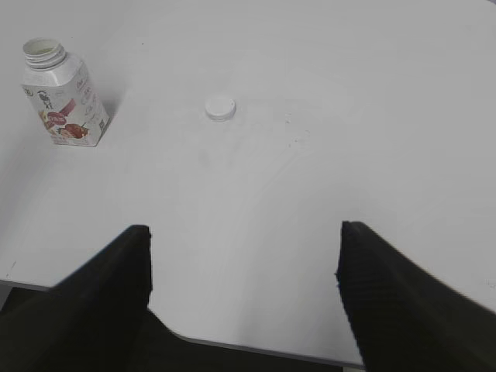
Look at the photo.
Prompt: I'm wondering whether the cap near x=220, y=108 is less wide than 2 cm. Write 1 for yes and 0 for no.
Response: 0

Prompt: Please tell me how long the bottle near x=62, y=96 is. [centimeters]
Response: 13.0 cm.

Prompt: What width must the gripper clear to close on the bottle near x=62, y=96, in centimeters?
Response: 6.8 cm.

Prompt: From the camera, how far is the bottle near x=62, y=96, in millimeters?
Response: 403 mm.

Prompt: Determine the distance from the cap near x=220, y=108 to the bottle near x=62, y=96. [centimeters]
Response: 18.1 cm.

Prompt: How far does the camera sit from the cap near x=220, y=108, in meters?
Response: 0.489 m.

